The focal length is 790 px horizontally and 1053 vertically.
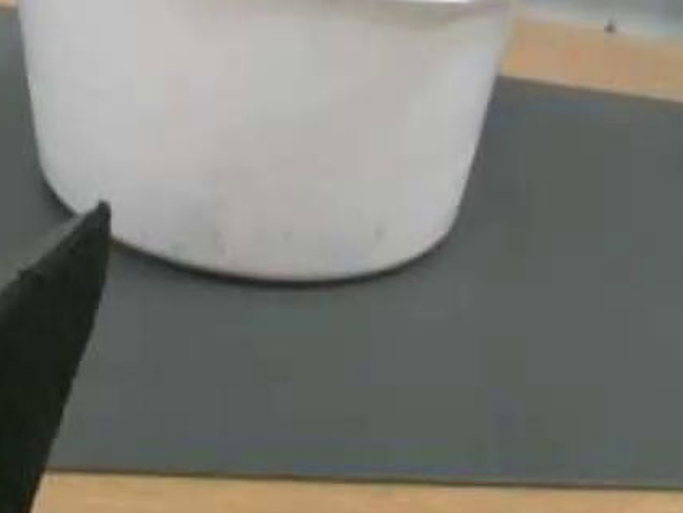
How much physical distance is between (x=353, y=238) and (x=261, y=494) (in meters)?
0.107

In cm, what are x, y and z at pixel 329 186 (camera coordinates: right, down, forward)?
(-0.4, -2.0, 29.4)

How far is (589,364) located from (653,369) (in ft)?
0.087

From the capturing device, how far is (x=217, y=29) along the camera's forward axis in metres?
0.257

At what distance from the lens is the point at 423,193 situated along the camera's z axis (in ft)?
1.044

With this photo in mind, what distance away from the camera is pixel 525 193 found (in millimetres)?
426

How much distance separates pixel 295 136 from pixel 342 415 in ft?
0.250

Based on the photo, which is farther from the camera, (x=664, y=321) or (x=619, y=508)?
(x=664, y=321)

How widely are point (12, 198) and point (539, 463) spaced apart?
226 mm

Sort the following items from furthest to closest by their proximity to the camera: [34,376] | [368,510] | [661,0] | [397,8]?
[661,0]
[397,8]
[368,510]
[34,376]

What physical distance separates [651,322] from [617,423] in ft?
0.238

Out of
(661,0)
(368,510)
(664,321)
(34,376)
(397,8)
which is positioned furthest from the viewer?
(661,0)

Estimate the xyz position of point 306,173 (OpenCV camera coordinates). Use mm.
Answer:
(-12, -23, 288)

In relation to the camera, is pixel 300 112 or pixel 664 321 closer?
pixel 300 112

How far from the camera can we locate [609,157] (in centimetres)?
49.3

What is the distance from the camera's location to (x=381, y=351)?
0.286 meters

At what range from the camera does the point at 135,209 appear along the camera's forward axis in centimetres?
29.7

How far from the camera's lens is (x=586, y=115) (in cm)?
56.7

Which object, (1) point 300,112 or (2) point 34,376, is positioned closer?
(2) point 34,376

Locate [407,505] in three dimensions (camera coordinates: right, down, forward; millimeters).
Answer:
(20, 55, 230)

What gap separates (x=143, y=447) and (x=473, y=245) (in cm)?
18.7

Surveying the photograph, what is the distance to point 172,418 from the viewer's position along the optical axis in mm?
241

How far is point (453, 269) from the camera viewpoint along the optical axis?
13.49 inches
